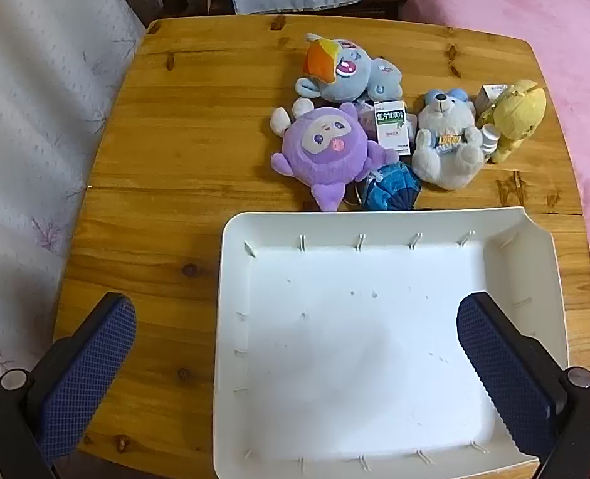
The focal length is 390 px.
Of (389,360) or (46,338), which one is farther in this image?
(46,338)

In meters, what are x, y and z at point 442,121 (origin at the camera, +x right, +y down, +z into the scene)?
(0.166, -0.127, 0.393)

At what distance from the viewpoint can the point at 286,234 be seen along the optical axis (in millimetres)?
381

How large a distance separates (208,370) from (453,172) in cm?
33.0

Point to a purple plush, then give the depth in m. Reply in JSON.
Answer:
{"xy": [326, 149], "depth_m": 0.377}

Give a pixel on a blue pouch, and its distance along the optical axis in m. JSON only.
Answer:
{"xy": [388, 190], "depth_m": 0.392}

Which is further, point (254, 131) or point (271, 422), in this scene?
point (254, 131)

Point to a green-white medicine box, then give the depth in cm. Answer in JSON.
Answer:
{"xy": [391, 124], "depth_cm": 39.4}

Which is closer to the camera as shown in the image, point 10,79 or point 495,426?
point 495,426

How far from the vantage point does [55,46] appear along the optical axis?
1.469ft

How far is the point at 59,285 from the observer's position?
511 mm

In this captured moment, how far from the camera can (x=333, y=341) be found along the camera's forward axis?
377 mm

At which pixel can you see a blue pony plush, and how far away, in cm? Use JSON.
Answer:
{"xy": [347, 71], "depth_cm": 41.3}

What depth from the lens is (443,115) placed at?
0.39 metres

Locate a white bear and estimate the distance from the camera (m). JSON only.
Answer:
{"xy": [446, 139], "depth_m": 0.387}

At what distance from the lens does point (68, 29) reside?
1.640 ft

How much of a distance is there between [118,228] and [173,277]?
0.10m

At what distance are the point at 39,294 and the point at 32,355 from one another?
0.303 ft

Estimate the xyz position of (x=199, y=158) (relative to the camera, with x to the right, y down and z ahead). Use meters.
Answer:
(-0.117, -0.096, 0.451)

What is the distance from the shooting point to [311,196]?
1.409 feet

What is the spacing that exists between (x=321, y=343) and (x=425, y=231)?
0.15m

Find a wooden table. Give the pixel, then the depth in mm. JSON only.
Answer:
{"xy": [165, 156], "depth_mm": 454}

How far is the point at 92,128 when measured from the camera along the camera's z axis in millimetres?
604
